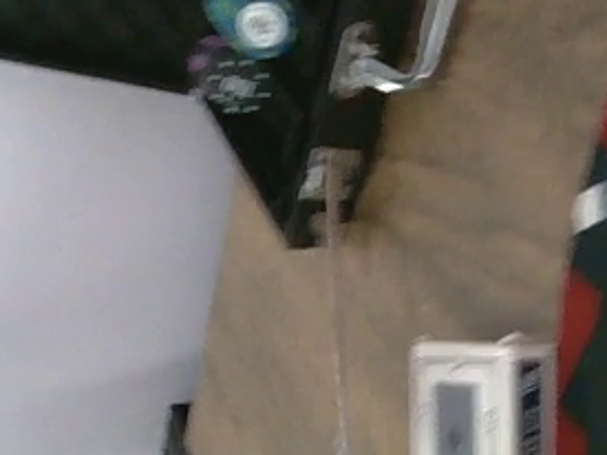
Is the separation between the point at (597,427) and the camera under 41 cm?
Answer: yes
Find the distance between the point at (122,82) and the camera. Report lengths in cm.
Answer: Roughly 58.8 cm.
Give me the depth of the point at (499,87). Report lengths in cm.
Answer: Depth: 32.9 cm.
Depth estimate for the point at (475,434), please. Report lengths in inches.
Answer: 11.6 in from the camera.
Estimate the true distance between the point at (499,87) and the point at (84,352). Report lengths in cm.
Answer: Around 48.0 cm.
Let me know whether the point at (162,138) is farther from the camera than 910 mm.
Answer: no
